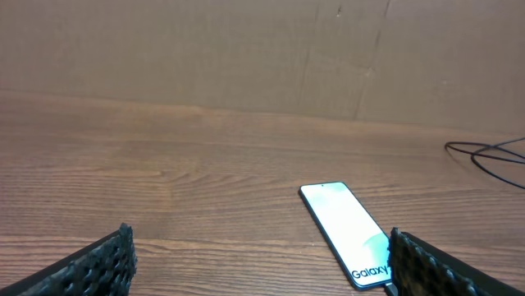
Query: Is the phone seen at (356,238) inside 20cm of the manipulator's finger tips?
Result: No
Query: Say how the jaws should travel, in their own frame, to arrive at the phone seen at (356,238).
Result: Right: 11.1cm / down: 16.2cm / forward: 16.5cm
